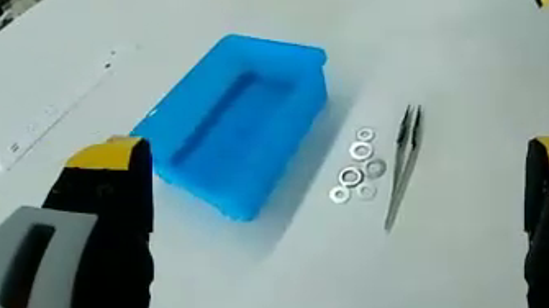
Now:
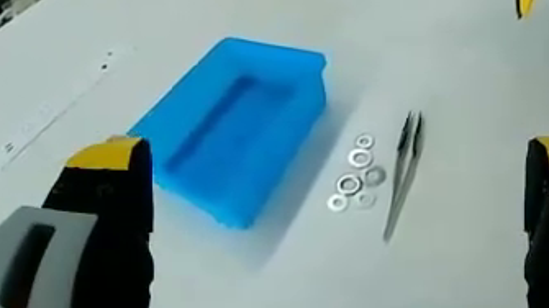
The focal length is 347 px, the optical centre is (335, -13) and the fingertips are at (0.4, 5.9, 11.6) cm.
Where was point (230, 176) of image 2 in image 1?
[234, 169]
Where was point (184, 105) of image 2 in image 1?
[188, 101]
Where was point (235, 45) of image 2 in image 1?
[237, 41]
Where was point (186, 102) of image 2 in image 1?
[190, 98]
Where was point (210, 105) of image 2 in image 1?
[214, 100]
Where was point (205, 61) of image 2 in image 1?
[209, 57]
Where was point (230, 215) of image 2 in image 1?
[235, 207]
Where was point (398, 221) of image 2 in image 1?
[399, 211]
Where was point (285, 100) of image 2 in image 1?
[287, 95]
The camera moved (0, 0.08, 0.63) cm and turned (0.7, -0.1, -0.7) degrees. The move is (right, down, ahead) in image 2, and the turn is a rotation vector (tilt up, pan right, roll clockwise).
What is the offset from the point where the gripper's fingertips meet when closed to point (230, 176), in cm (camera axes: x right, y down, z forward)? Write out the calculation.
Match in image 1: (234, 169)
Lens distortion: too large to triangulate
Depth ≈ 24.6 cm
Right of the camera ≈ -8.7 cm
Down from the camera ≈ 15.6 cm
From the fingertips = (right, down, depth) − fingertips = (-8.7, 15.6, 24.6) − (0.4, 5.9, 11.6) = (-9.1, 9.7, 13.0) cm
Between the fingers? no
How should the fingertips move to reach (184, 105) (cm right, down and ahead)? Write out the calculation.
Match in image 1: (188, 101)
Lens distortion: too large to triangulate
Depth ≈ 28.8 cm
Right of the camera ≈ -14.1 cm
Down from the camera ≈ 11.0 cm
From the fingertips = (right, down, depth) − fingertips = (-14.1, 11.0, 28.8) − (0.4, 5.9, 11.6) = (-14.5, 5.1, 17.2) cm
Between the fingers? no
